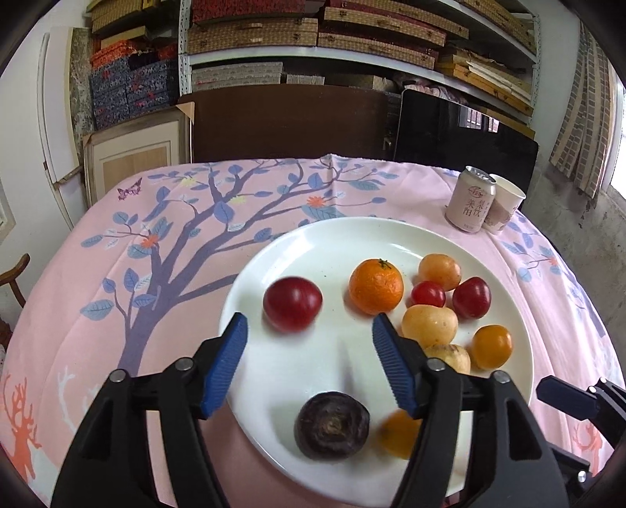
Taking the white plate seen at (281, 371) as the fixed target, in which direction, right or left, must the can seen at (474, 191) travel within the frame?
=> Left
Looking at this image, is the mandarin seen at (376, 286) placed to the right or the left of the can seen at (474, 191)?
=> Left
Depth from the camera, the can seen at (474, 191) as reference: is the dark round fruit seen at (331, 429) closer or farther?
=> Closer
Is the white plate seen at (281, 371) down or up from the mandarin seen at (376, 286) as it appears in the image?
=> Down
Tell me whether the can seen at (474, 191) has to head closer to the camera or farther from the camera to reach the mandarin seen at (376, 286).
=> Closer
